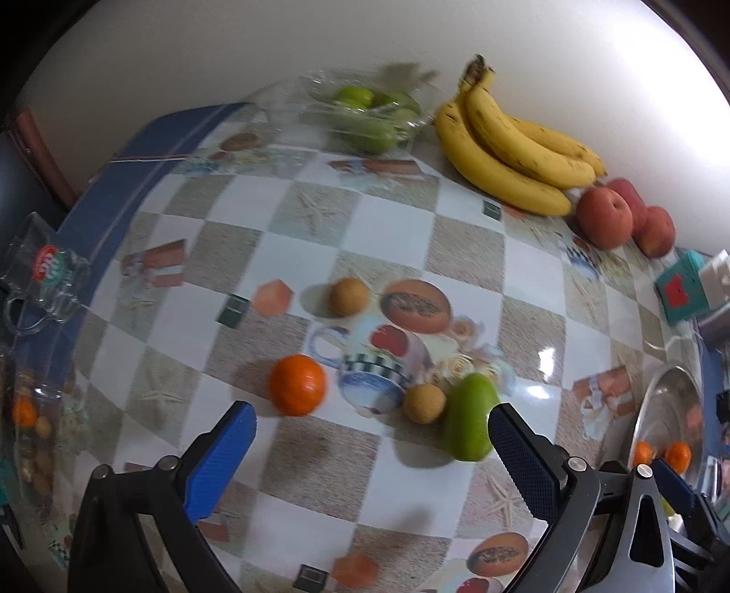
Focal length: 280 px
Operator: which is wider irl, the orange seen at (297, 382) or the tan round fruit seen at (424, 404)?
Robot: the orange
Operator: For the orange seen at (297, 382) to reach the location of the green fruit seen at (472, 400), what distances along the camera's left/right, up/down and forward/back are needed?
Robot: right: 9.8cm, down: 1.2cm, forward: 0.1cm
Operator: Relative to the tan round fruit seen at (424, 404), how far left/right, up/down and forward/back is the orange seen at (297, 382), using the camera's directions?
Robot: left: 7.1cm, up: 1.5cm, back: 0.9cm
